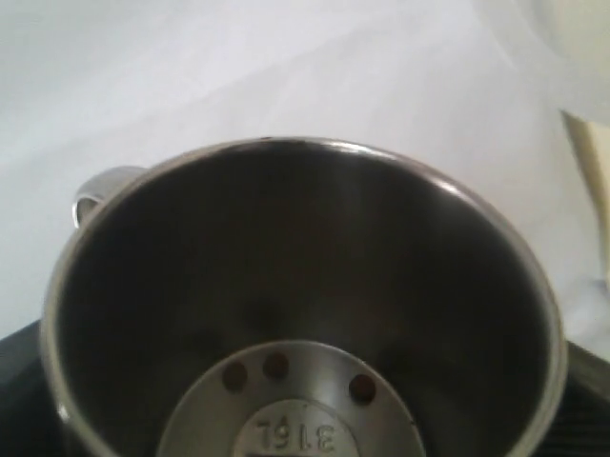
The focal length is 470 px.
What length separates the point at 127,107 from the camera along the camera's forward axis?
0.293 metres

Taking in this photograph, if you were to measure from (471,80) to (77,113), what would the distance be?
0.255 metres

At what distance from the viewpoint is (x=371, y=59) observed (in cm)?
31.0

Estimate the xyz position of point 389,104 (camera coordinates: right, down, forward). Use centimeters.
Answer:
(5.8, -7.0, 31.8)

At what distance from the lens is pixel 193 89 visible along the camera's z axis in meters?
0.298

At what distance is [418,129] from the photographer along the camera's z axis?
1.064 ft

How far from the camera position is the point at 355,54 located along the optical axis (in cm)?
30.7

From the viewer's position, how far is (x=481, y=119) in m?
0.329

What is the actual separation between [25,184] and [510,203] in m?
0.325

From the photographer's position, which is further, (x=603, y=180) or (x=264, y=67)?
(x=603, y=180)

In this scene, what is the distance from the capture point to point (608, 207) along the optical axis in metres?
0.364

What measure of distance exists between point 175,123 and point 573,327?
34.8 centimetres

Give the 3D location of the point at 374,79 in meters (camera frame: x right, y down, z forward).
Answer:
(0.047, -0.085, 0.313)

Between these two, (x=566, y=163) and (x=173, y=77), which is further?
(x=566, y=163)

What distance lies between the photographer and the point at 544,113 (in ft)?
1.099

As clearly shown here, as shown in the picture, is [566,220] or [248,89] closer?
[248,89]

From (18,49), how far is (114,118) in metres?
0.062

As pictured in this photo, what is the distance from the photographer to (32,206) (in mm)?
288

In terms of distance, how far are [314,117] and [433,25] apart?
0.322ft

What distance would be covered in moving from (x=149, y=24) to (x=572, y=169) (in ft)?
1.013

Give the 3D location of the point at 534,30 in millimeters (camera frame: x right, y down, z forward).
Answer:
(157, -119, 321)
